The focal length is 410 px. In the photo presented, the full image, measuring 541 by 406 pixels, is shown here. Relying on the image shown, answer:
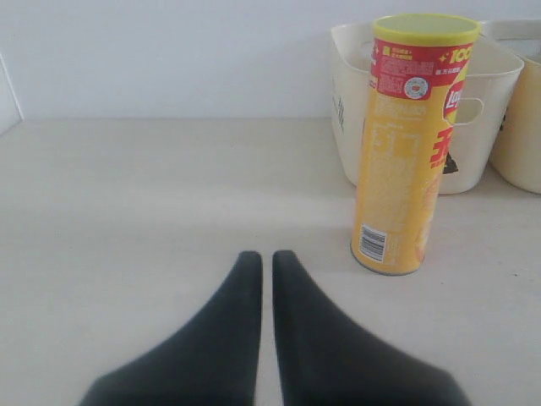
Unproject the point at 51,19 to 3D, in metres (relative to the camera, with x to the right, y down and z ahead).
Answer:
(-0.316, -0.240, 0.610)

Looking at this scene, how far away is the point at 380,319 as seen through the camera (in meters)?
0.328

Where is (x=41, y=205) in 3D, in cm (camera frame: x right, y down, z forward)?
(-25.8, 2.5, 47.8)

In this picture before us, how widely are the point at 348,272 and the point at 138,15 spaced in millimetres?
473

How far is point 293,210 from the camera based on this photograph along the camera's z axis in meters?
0.455

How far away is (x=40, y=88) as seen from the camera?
2.198 feet

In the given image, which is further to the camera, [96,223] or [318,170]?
[318,170]

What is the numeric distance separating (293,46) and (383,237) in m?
0.370

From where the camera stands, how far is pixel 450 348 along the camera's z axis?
30.4cm

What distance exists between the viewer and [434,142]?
0.993 feet

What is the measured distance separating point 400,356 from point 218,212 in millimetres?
399

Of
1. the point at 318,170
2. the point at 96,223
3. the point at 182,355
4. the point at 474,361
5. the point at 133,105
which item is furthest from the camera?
the point at 133,105

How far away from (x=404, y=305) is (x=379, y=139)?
0.447 feet

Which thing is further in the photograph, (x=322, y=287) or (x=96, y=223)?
(x=96, y=223)

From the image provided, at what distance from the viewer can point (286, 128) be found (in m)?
0.641

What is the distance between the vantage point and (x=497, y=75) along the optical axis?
1.262ft

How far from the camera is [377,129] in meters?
0.313

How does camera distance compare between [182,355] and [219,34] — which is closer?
[182,355]

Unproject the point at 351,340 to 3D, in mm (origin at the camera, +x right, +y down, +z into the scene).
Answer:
(14, 26, 70)

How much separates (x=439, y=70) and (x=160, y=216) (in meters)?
0.311

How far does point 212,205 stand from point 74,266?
15.0 cm

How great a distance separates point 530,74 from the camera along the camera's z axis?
41.8cm

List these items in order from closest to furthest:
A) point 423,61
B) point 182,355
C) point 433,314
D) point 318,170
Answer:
point 182,355
point 423,61
point 433,314
point 318,170
